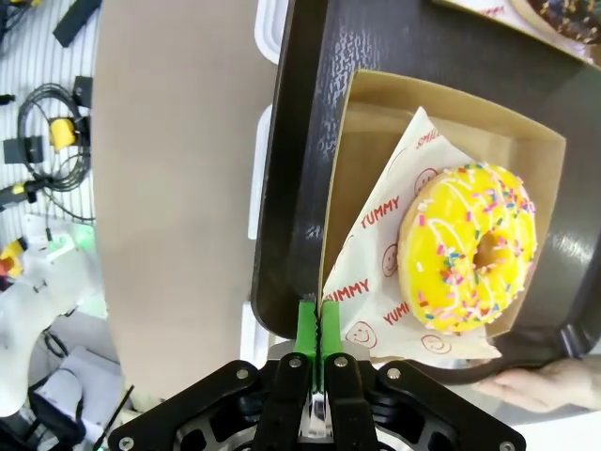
What's the spatial distance between pixel 199,100 and the yellow sprinkled donut located at 468,245? Use cm.
36.8 centimeters.
How much larger is the depth of pixel 199,174 than that of the printed paper liner located at 379,272? Use cm.
27.0 centimeters.
Roughly how far is pixel 201,280 from the printed paper liner located at 379,272 in the actual scene? Use cm.
37.9 centimeters.
Depth to the yellow sprinkled donut located at 468,245, please. Use cm.
14.4 centimeters.
